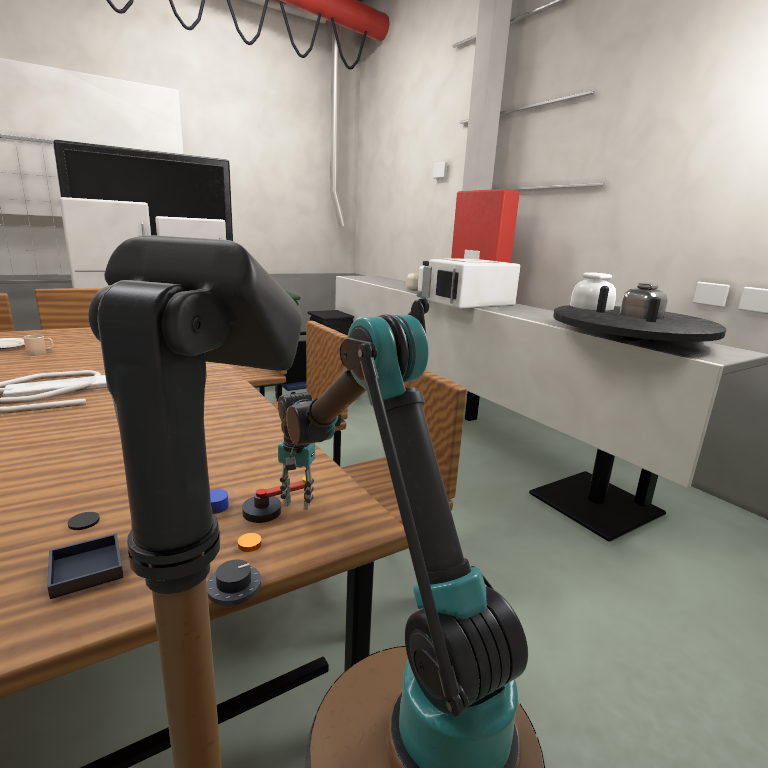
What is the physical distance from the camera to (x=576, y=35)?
11.157 ft

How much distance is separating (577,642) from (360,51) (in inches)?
226.79

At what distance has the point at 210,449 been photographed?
5.274 ft

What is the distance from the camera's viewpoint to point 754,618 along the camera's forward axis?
6.658ft

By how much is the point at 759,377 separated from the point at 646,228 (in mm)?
1151

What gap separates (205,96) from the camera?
5016 mm

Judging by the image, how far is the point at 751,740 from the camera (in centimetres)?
152.6

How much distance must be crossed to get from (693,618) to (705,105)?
277.3cm

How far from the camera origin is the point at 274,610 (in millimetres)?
1943

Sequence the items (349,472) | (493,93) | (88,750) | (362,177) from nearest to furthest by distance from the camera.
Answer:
1. (88,750)
2. (349,472)
3. (493,93)
4. (362,177)

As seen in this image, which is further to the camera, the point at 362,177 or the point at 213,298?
the point at 362,177

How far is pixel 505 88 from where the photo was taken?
13.076 ft

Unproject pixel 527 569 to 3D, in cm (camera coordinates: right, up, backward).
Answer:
(67.6, -87.3, -225.7)

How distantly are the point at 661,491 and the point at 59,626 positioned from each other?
3.189m

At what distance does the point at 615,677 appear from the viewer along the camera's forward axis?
1.722 meters

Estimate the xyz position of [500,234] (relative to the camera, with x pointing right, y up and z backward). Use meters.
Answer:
(0.890, 1.142, -3.662)

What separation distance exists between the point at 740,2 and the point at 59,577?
3.918 metres

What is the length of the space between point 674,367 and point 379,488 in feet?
4.888

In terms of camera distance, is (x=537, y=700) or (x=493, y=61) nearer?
(x=537, y=700)

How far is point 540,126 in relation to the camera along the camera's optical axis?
12.287 ft

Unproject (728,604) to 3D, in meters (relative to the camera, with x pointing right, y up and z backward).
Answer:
(1.510, -0.966, -2.101)

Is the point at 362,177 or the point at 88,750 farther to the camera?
the point at 362,177

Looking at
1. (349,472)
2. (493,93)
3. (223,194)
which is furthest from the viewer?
(223,194)
